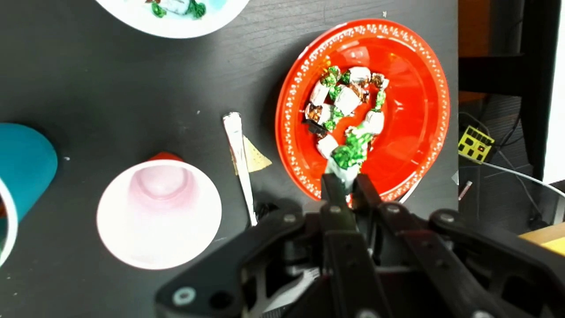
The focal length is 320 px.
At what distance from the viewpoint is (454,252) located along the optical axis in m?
0.115

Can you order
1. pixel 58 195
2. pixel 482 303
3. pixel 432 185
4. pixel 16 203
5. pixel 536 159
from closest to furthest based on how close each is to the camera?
pixel 482 303 < pixel 16 203 < pixel 58 195 < pixel 432 185 < pixel 536 159

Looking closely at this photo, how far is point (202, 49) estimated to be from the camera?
0.288 m

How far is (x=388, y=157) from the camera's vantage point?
34.3 cm

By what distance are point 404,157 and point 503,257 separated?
240 mm

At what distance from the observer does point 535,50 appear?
0.580 m

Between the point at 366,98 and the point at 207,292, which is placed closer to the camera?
the point at 207,292

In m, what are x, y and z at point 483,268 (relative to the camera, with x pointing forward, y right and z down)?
(0.109, 0.067, 0.037)

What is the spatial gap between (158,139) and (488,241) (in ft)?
0.883

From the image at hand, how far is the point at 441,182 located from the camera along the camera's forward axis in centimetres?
40.8

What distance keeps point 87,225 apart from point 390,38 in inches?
12.71

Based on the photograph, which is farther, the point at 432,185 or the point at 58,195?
the point at 432,185

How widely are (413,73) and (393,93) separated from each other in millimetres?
31

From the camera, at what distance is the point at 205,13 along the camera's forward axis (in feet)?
0.894

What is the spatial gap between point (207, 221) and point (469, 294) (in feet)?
0.576

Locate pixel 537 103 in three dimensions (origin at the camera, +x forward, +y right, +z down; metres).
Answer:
(0.594, 0.463, -0.103)

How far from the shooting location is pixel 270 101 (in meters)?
0.318

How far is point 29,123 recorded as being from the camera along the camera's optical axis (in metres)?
0.267

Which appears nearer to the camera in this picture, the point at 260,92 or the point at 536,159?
the point at 260,92

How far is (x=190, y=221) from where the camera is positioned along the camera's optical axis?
0.223 meters

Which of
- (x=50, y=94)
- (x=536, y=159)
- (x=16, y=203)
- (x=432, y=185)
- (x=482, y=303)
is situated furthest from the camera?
(x=536, y=159)

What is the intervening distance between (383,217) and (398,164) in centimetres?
22.7

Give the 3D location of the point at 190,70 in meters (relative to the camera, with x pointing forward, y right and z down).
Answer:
(0.290, -0.085, -0.080)
